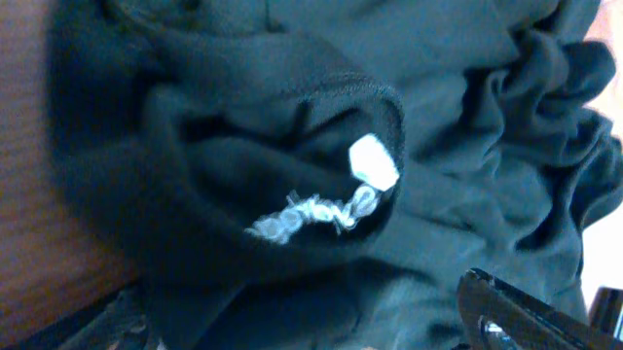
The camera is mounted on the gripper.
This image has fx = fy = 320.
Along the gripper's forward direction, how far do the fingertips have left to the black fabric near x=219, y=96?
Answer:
37 millimeters.
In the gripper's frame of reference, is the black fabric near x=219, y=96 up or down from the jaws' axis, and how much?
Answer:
49 millimeters up.
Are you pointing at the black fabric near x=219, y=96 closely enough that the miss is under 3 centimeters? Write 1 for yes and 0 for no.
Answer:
0
